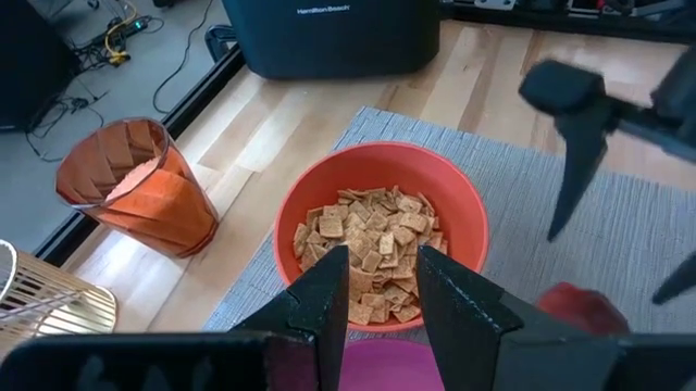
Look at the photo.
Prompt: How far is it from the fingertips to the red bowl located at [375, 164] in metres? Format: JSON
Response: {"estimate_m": 0.199}

